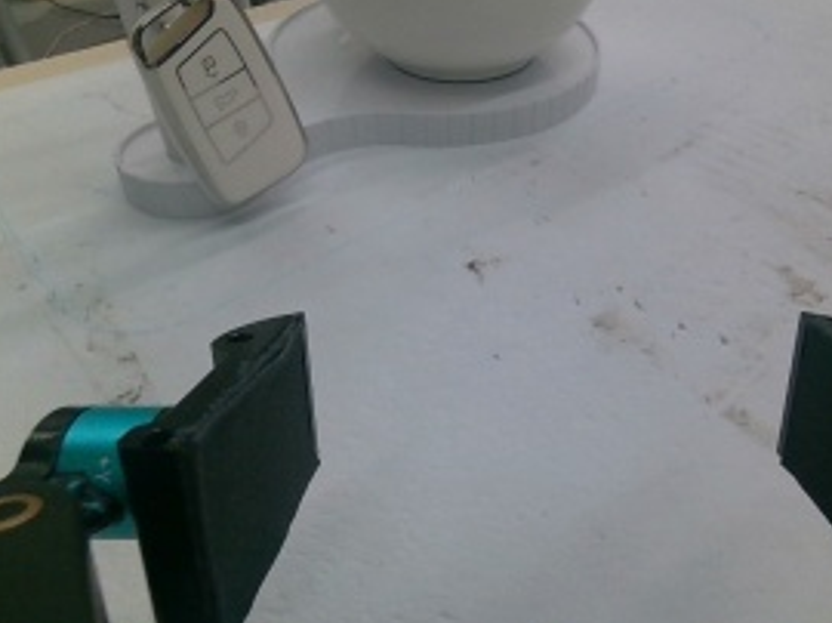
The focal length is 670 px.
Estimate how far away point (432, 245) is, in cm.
24.9
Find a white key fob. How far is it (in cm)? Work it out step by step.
Position in the image: (223, 109)
Edge pixels: (159, 123), (272, 66)
Size in pixels = sqrt((272 - 159)^2 + (123 - 66)^2) = 127 px
Actual size: about 4.3 cm
Depth = focal length * actual size / size in pixels = 670 * 4.3 / 127 = 22.7 cm
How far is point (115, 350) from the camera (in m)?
0.207
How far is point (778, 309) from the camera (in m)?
0.231
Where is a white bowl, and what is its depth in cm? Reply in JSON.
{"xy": [454, 29], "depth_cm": 27.5}
